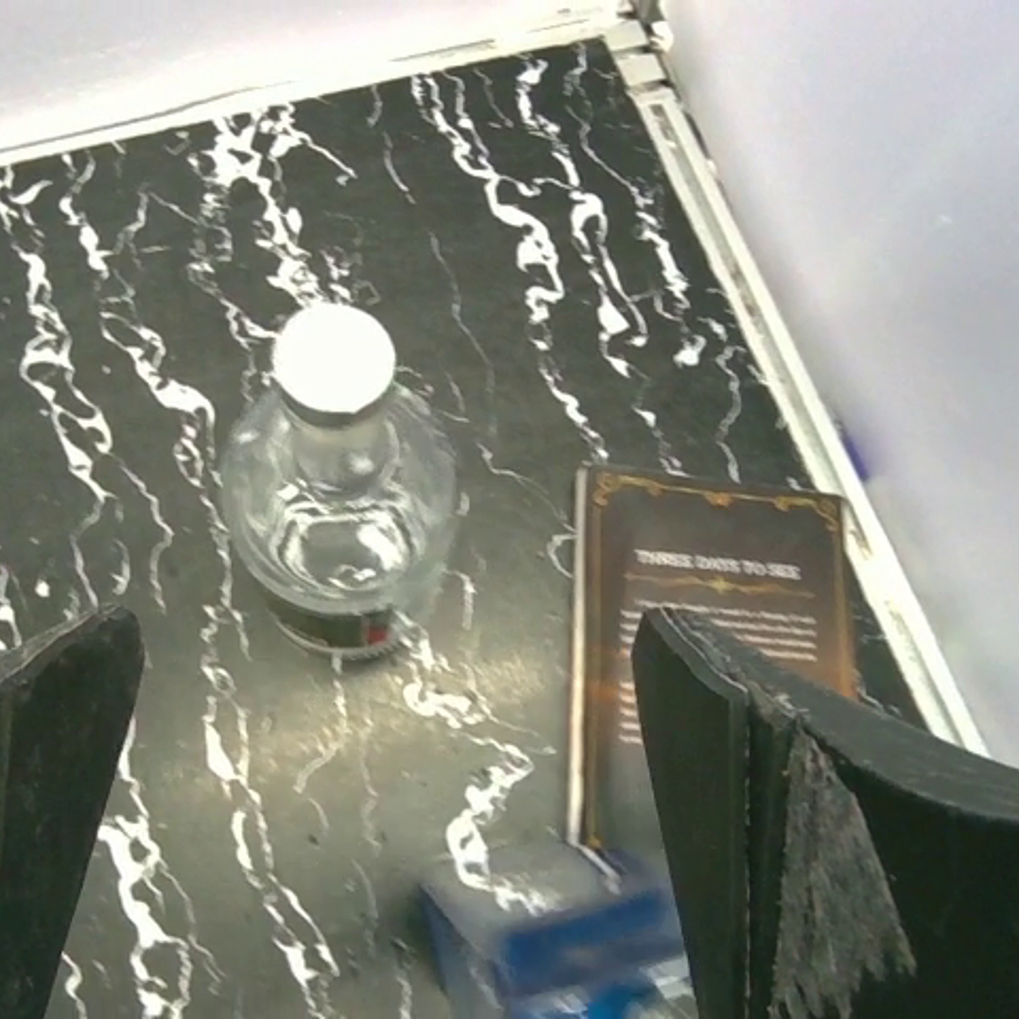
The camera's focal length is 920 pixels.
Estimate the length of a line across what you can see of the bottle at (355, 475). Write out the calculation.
Physical span ≈ 8.8 cm
Endpoints: (232, 544), (439, 428)
Span in the image = √((439 − 232)² + (544 − 428)²) = 237 px
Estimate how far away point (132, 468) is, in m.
0.481
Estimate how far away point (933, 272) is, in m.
0.450
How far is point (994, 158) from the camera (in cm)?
39.6
